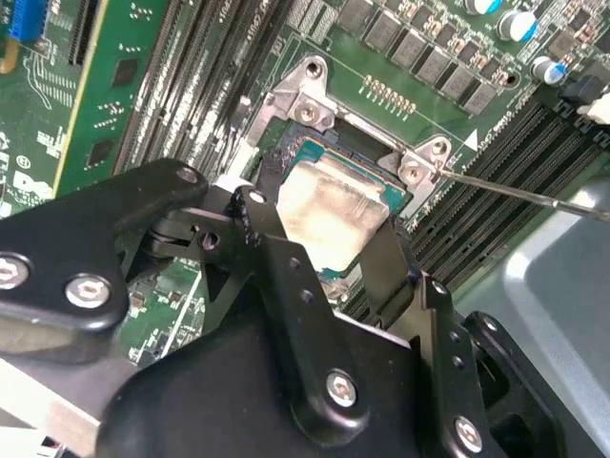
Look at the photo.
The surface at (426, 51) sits 4.9 inches from the camera.
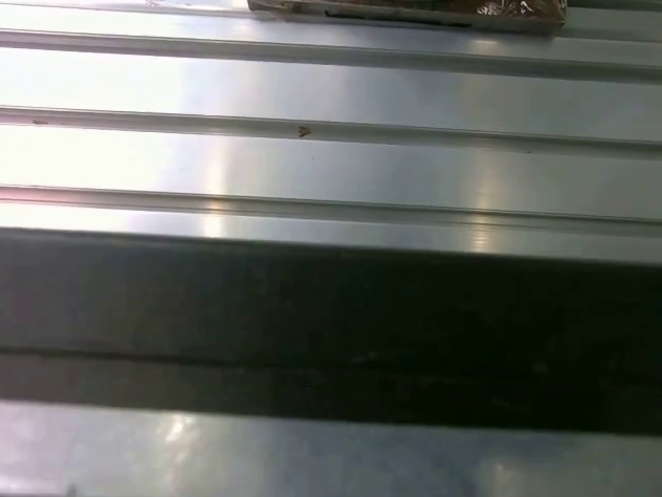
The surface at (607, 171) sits 8.2 inches from the camera.
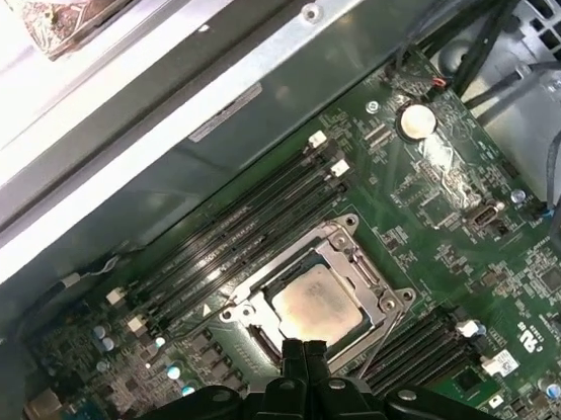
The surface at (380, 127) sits 9.4 inches from the camera.
